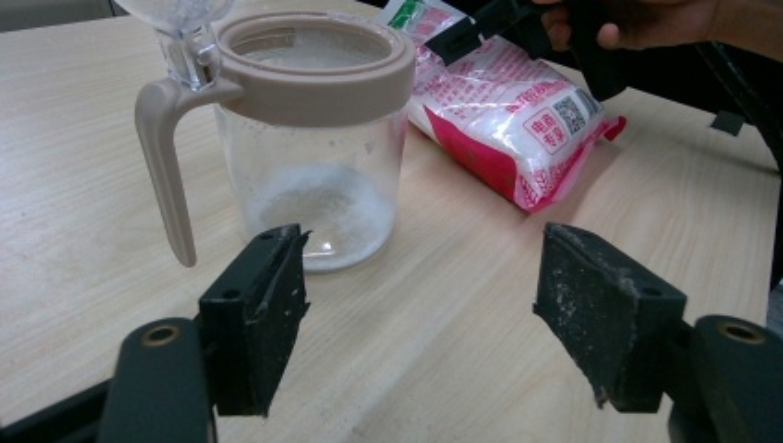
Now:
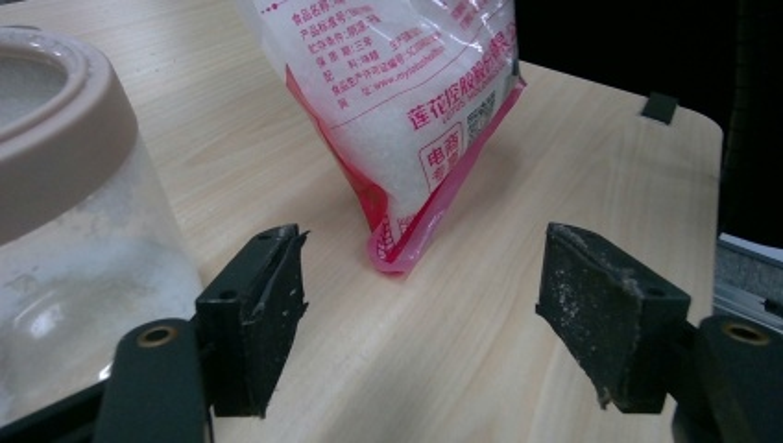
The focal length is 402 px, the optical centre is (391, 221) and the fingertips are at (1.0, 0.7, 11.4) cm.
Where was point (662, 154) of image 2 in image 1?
[729, 156]
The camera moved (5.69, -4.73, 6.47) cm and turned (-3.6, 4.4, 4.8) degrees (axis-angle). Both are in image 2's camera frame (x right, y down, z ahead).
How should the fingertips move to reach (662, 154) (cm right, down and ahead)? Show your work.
Match in image 1: (729, 156)
Lens distortion: small
Corrected for the turn = (729, 156) rotated by (3.6, -4.4, -4.8) degrees = (676, 109)
Disparity in y = 109 − 154 = -45 px
Pixels from centre = 109 − 221 = -112 px
Depth = (focal length × move down − pixels from centre × move ahead) / disparity = (402 × (-4.73) − (-112) × 6.47) / (-45) = (-1901.46 − (-724.64)) / (-45) = -1176.82 / (-45) = 26.2 cm
Right of the camera ≈ 17.8 cm
Down from the camera ≈ -4.5 cm
From the fingertips = (right, down, depth) − fingertips = (17.8, -4.5, 26.2) − (1.0, 0.7, 11.4) = (16.8, -5.2, 14.8) cm
If I closed now, would that point be between the fingertips? no
